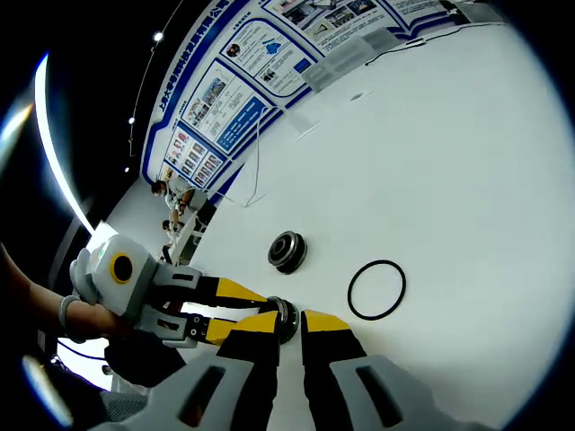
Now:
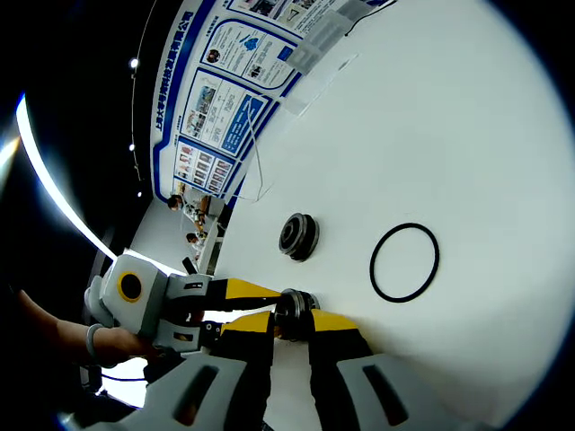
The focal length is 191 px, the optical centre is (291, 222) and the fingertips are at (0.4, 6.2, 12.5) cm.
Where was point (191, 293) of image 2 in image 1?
[180, 283]
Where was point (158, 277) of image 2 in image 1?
[148, 263]
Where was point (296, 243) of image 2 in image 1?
[286, 258]
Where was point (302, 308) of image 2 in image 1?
[285, 315]
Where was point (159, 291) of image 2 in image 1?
[147, 276]
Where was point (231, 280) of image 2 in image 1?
[222, 279]
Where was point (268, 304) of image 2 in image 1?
[252, 307]
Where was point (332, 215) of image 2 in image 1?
[319, 238]
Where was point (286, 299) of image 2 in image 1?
[270, 305]
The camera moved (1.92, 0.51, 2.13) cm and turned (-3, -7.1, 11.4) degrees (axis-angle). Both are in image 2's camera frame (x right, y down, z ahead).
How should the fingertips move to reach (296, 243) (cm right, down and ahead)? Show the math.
Same point in image 1: (286, 258)
Lens distortion: small
With the camera's turn undone = (286, 258) rotated by (3, 7.1, -11.4) degrees = (316, 246)
Shift in x = 316 − 296 = 20 px
Pixels from centre = 316 − 291 = 25 px
Depth = (focal length × move right − pixels from centre × move ahead) / shift = (191 × 1.92 − 25 × 2.13) / 20 = (366.72 − 53.25) / 20 = 313.47 / 20 = 15.7 cm
Right of the camera = (x − centre x) × depth / focal length = (296 − 291) × 15.7 / 191 = 0.4 cm
Down from the camera = (y − centre y) × depth / focal length = (243 − 222) × 15.7 / 191 = 1.7 cm
Offset = (right, down, depth) − fingertips = (0.4, 1.7, 15.7) − (0.4, 6.2, 12.5) = (0.0, -4.5, 3.2) cm
Between the fingers? no
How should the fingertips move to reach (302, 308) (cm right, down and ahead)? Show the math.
Same point in image 1: (285, 315)
Lens distortion: small
With the camera's turn undone = (285, 315) rotated by (3, 7.1, -11.4) degrees = (326, 301)
Shift in x = 326 − 302 = 24 px
Pixels from centre = 326 − 291 = 35 px
Depth = (focal length × move right − pixels from centre × move ahead) / shift = (191 × 1.92 − 35 × 2.13) / 24 = (366.72 − 74.55) / 24 = 292.17 / 24 = 12.2 cm
Right of the camera ≈ 0.8 cm
Down from the camera ≈ 5.9 cm
Offset = (right, down, depth) − fingertips = (0.8, 5.9, 12.2) − (0.4, 6.2, 12.5) = (0.4, -0.3, -0.3) cm
Between the fingers? yes
